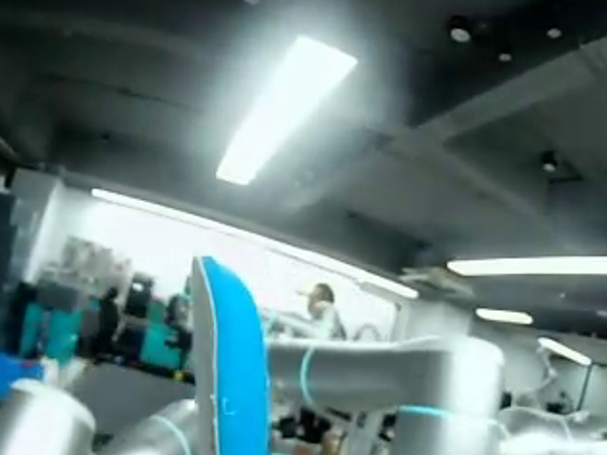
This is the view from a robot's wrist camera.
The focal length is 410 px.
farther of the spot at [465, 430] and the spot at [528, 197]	spot at [528, 197]
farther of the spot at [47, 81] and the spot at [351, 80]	spot at [47, 81]
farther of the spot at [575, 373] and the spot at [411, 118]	spot at [575, 373]
